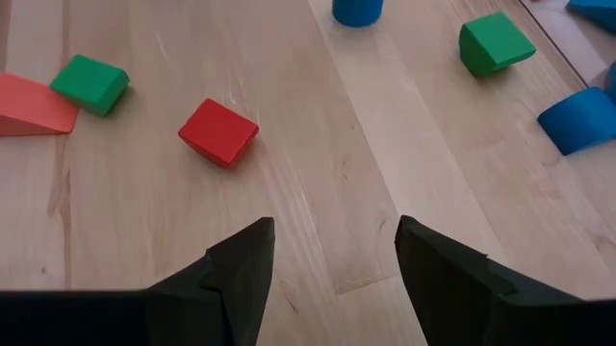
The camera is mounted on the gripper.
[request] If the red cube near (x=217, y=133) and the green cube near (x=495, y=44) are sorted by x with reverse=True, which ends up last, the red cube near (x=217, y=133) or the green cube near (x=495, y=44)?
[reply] the red cube
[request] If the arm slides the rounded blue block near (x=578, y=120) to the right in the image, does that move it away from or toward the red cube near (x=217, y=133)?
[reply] away from
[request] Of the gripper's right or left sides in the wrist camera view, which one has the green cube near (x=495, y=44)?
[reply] right
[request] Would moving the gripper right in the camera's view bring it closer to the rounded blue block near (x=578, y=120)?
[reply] yes
